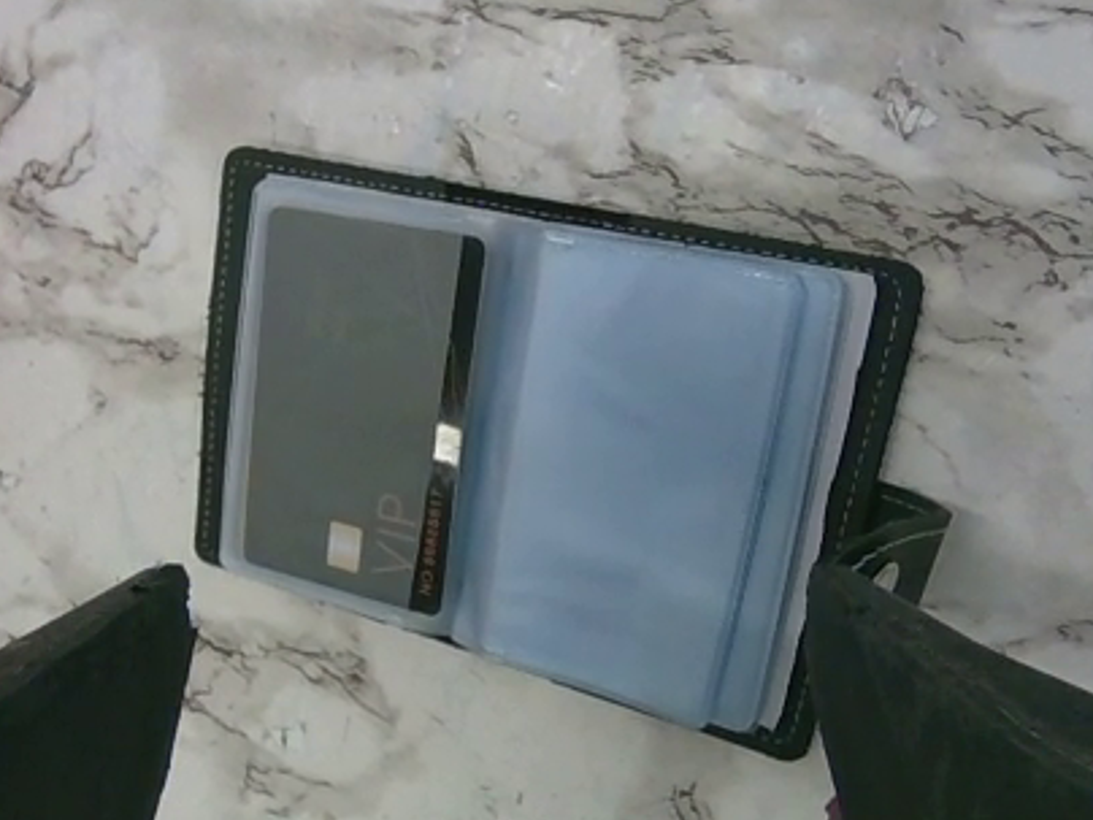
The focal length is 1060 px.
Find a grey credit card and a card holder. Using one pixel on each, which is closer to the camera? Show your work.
Grey credit card: at (361, 353), depth ~ 23.8 cm
Card holder: at (664, 434), depth ~ 21.5 cm
Comparison: 21.5 < 23.8
Answer: card holder
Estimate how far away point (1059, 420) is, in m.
0.195
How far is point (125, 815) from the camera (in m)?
0.125
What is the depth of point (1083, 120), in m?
0.185
